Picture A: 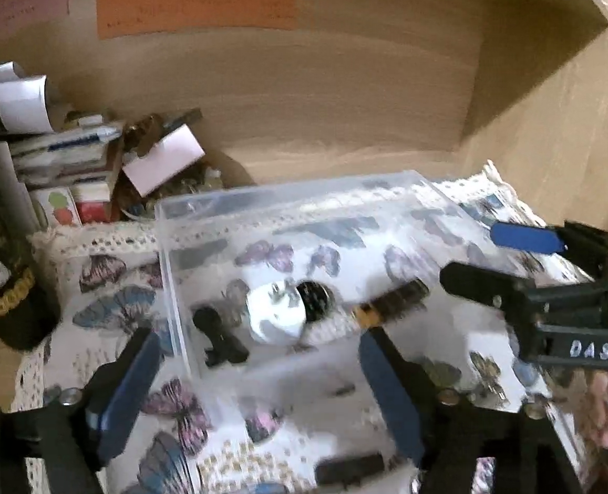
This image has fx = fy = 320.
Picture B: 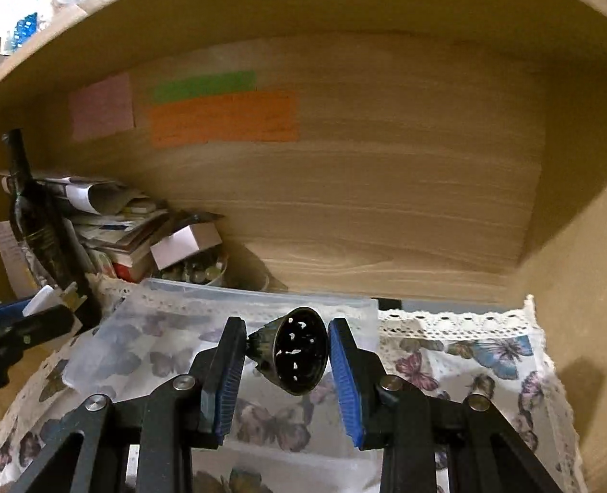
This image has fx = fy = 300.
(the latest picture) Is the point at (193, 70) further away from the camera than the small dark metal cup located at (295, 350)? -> yep
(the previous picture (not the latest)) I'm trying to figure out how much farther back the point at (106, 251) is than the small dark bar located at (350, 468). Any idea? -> 78 millimeters
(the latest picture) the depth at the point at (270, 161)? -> 352 millimeters
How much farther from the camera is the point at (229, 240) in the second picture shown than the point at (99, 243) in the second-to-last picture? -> 176 millimeters
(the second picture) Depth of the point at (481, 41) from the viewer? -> 215 millimeters
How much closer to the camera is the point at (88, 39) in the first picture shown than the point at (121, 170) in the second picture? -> 176 millimeters
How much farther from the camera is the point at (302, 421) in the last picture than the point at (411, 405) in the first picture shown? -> 160 millimeters
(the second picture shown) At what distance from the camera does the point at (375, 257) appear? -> 388 millimeters
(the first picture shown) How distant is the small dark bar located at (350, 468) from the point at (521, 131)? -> 465 millimeters
